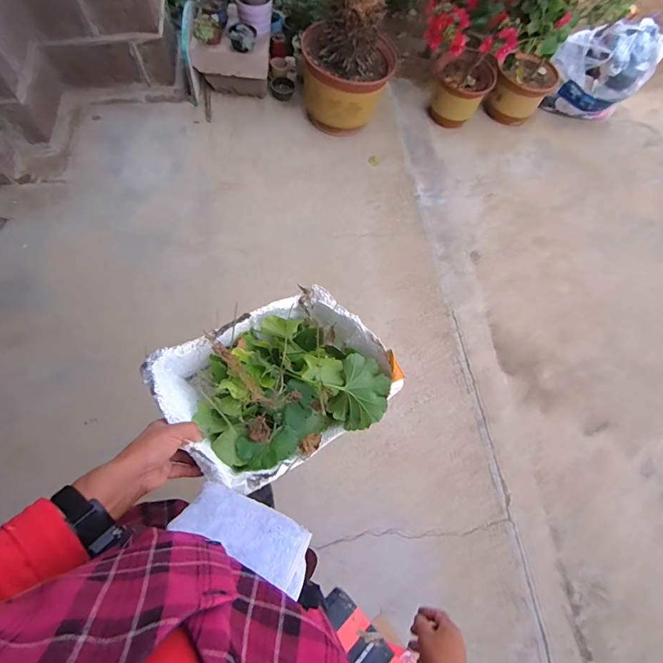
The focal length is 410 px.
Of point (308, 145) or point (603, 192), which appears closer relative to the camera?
point (308, 145)

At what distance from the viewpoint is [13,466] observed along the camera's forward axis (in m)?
1.211

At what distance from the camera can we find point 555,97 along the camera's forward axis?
218.5 cm

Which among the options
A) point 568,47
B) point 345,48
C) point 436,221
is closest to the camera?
point 345,48

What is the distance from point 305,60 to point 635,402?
1.945 metres

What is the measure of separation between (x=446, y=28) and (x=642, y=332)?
1.421 meters

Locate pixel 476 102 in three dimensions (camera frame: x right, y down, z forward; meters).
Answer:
(0.713, -1.125, 2.022)

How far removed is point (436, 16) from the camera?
4.801ft

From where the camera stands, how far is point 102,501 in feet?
1.338

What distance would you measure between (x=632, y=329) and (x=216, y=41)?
208.2cm

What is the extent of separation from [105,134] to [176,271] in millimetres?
768

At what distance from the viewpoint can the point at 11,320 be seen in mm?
1354

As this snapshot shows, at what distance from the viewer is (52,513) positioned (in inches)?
14.99

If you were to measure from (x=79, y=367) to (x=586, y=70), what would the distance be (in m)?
2.633

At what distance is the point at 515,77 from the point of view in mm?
2057

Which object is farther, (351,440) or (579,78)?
(579,78)

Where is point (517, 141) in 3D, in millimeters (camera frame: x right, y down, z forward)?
(971, -993, 2153)

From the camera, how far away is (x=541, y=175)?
6.940ft

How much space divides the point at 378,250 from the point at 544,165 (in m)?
1.097

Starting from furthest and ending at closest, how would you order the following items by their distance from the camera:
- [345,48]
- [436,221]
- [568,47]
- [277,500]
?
[568,47] > [436,221] > [345,48] > [277,500]

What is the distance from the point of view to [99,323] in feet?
4.542

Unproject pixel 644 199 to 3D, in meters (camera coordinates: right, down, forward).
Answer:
(1.582, -0.665, 2.086)

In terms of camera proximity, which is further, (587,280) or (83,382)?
(587,280)
